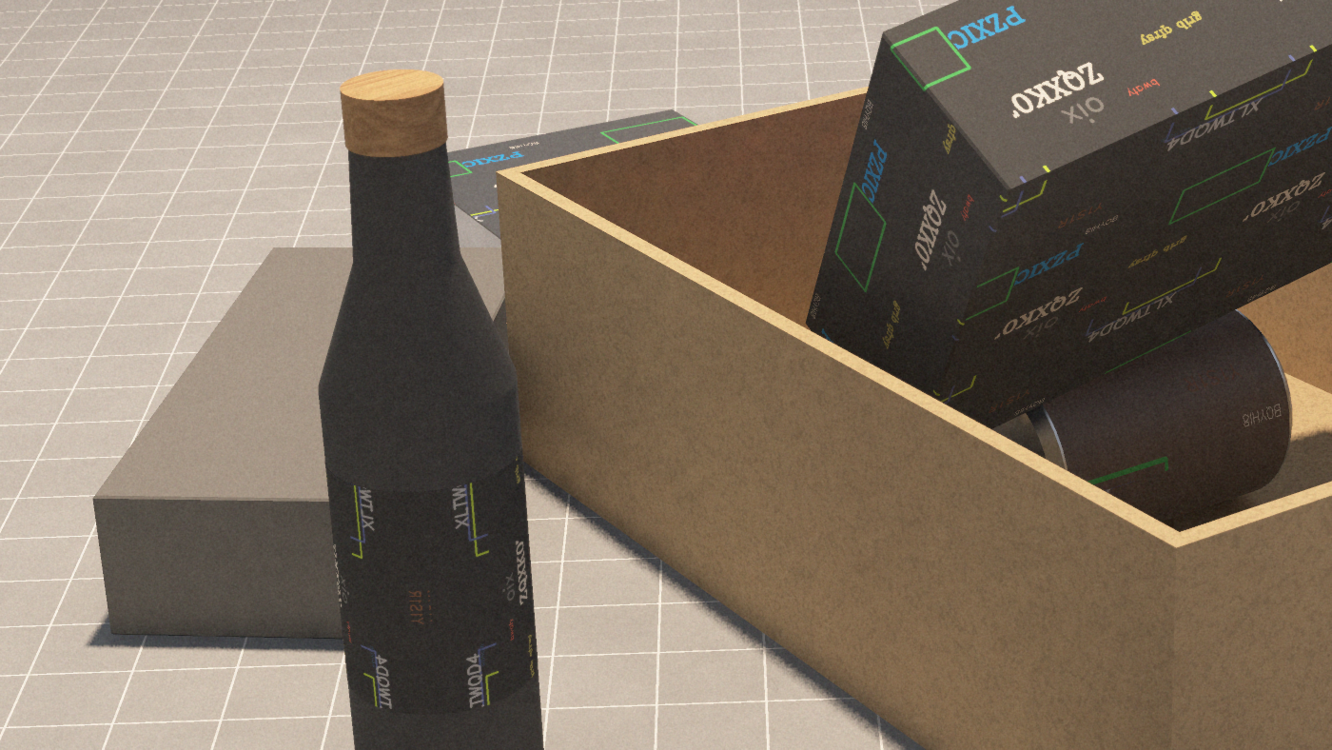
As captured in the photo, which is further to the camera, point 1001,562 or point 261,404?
point 261,404

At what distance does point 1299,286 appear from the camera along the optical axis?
45.58 inches

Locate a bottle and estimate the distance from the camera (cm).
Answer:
[423,453], 84.1 cm

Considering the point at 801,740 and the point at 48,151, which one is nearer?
the point at 801,740

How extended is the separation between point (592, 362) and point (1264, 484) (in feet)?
0.83

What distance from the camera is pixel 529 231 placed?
1.08 metres

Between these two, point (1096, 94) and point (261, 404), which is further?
point (261, 404)

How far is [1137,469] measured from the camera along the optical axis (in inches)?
39.55

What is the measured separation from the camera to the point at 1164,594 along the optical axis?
78.7cm

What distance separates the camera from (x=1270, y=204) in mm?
966

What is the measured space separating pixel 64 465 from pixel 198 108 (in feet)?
1.57

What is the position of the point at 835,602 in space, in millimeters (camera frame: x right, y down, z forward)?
(56, 75, 948)

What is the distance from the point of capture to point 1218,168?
3.014 ft

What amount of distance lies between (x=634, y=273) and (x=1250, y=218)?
0.22 m

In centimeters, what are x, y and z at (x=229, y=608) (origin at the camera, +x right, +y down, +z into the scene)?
(-15.4, 8.2, 100.8)

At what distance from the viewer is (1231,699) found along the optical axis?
0.81 meters

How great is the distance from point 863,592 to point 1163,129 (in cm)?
17.9

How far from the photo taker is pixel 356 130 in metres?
0.82
